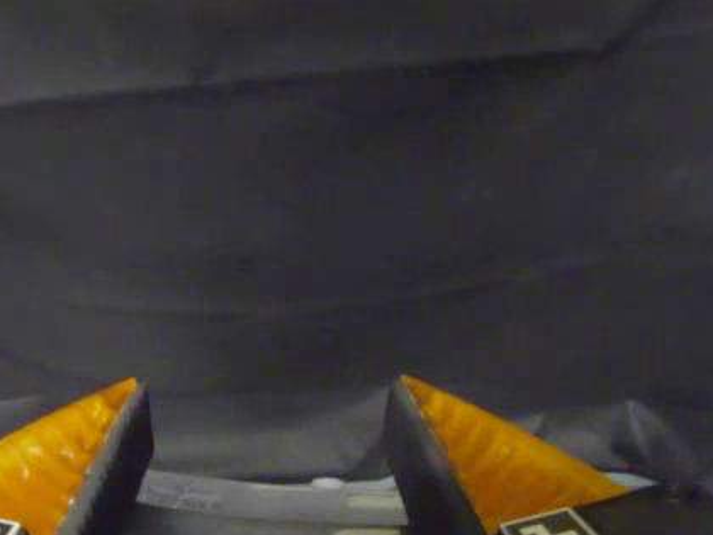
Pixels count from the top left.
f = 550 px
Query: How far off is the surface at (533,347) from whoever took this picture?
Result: 690 millimetres.
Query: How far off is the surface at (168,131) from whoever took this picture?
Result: 382 millimetres.
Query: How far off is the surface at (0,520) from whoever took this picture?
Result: 69 millimetres.
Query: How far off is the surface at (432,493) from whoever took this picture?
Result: 110 millimetres.
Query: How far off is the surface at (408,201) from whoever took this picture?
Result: 462 millimetres.
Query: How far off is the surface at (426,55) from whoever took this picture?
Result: 344 millimetres.
